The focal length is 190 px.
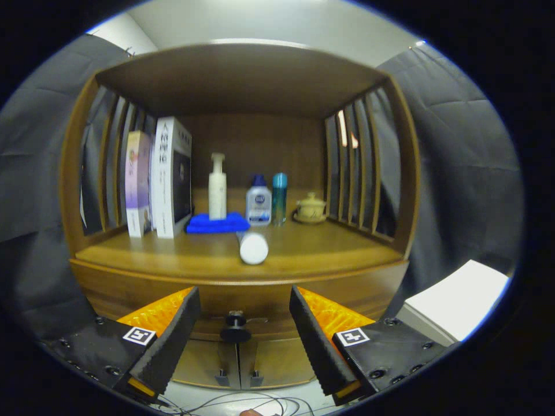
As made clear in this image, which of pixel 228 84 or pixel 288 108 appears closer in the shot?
pixel 228 84

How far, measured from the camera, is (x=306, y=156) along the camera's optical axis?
0.513 meters

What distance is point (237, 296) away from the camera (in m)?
0.174

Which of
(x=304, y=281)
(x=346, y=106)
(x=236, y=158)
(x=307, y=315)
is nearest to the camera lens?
(x=307, y=315)

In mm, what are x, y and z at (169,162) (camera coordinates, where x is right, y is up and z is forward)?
(-192, 99, 294)

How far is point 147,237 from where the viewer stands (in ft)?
0.961

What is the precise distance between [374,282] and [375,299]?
0.039 metres

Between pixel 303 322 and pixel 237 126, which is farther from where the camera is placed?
pixel 237 126

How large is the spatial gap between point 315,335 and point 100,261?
26.9 centimetres

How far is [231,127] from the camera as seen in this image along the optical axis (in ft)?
1.509

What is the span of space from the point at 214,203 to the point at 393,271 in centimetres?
38.3

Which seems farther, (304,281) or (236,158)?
(236,158)

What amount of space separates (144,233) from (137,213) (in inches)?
1.92

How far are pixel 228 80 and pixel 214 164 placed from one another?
227 millimetres

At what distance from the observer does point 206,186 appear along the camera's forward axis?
46.3 centimetres

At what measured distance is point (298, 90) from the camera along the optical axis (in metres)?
0.311

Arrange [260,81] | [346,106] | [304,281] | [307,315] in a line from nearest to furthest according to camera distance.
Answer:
1. [307,315]
2. [304,281]
3. [260,81]
4. [346,106]

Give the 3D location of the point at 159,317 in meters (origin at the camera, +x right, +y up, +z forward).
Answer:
(-0.068, -0.076, 0.078)

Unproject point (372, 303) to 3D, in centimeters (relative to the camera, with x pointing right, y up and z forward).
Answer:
(14.2, -15.1, 21.2)

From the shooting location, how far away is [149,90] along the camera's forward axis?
0.765ft

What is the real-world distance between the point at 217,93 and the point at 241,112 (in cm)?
13.0

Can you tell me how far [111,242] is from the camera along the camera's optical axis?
0.234 m

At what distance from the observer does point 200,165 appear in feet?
1.496
